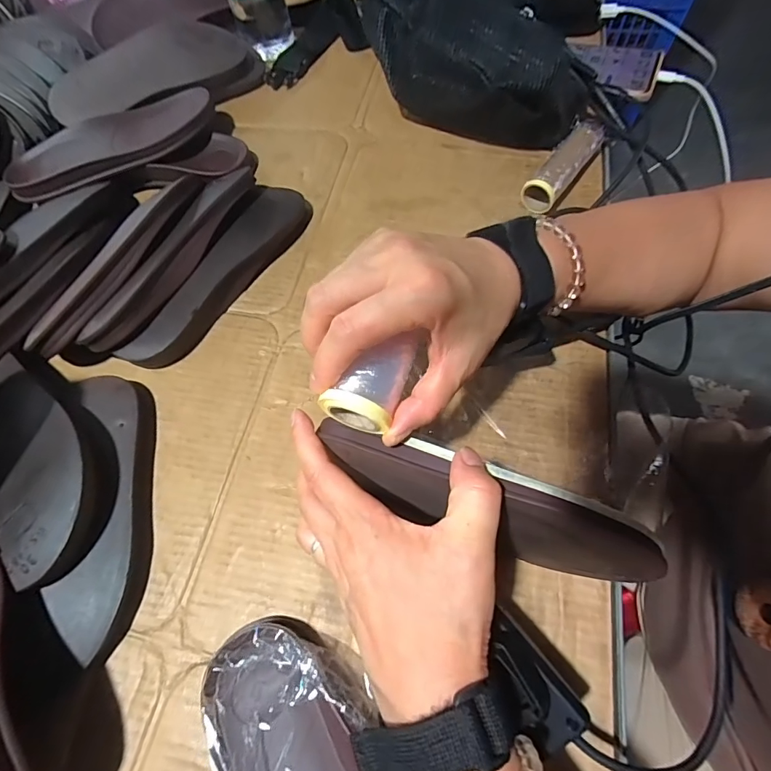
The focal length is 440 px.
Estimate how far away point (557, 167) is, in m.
0.396
